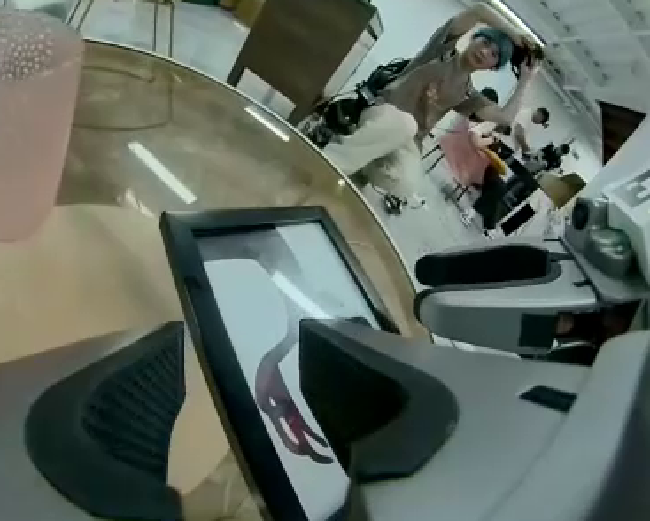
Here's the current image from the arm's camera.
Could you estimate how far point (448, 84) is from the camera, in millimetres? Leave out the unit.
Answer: 1103
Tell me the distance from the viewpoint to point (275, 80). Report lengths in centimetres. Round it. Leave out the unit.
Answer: 108
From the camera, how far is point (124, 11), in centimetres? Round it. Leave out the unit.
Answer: 99
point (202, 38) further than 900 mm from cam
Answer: Yes.
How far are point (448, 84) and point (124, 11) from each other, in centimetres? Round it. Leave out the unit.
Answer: 217
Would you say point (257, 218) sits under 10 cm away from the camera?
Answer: No.
